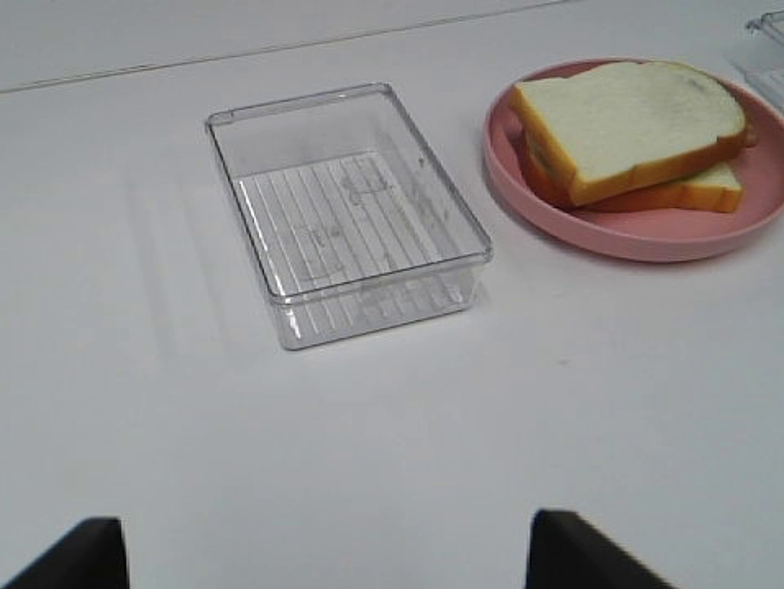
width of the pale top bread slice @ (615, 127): 13.8cm
